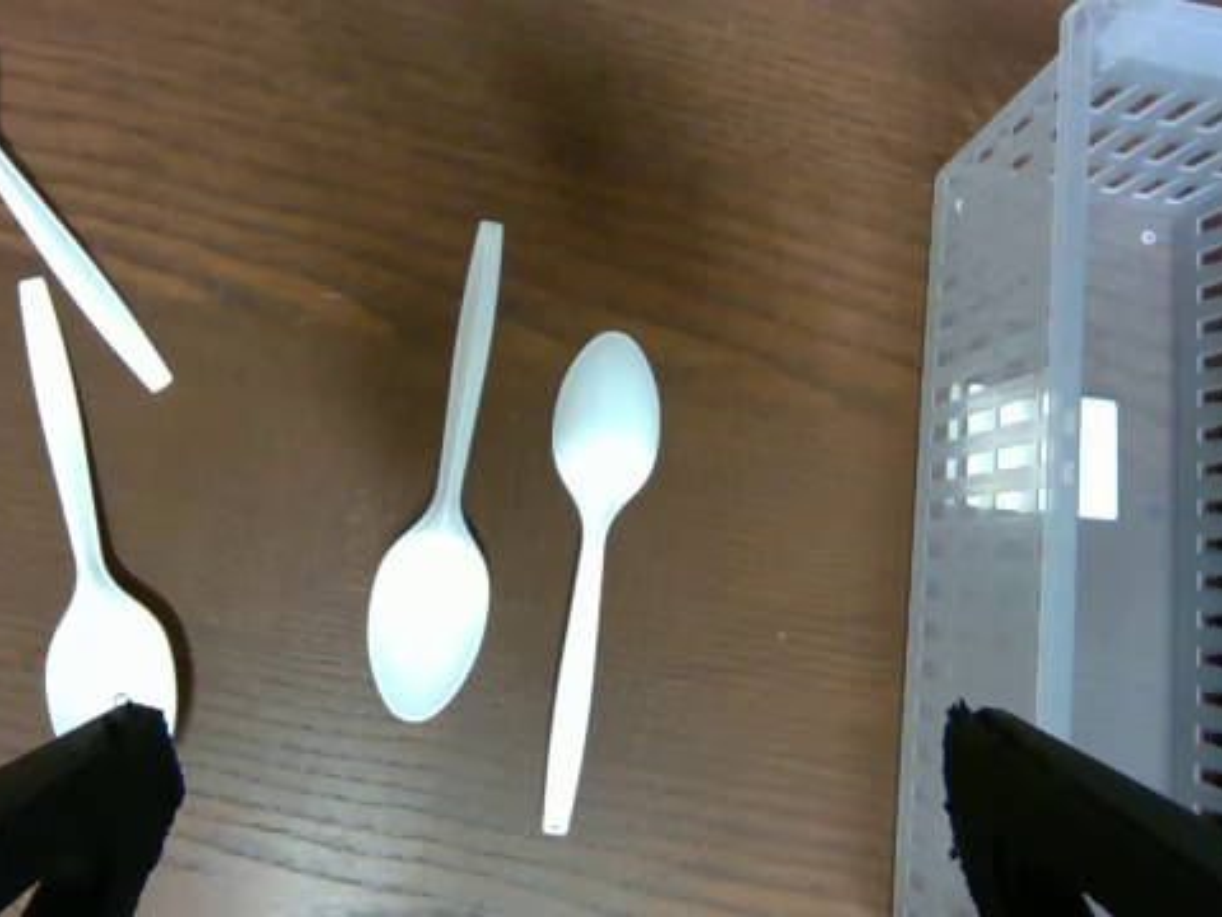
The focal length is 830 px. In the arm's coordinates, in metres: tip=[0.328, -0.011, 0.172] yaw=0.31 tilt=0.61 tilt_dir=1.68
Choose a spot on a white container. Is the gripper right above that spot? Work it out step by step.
White container: at (1136, 610)
Where the gripper would land: (473, 638)
Offset right in the picture: about 0.245 m
Offset up in the picture: about 0.009 m
Picture right, in the arm's axes = (cos(yaw), sin(yaw)) = (cos(0.31), sin(0.31)) = (0.952, 0.305)
Picture up, in the arm's axes = (-sin(yaw), cos(yaw)) = (-0.305, 0.952)
Move = offset right * picture right + offset up * picture up = 0.245 * (0.952, 0.305) + 0.009 * (-0.305, 0.952) = (0.230, 0.083) m
Goal = tip + move = (0.328, -0.011) + (0.230, 0.083) = (0.558, 0.072) m
Distance to move = sqrt(0.230^2 + 0.083^2) = 0.245 m
Lined up (within 0.02 m)? 0.245 >= 0.02, so no
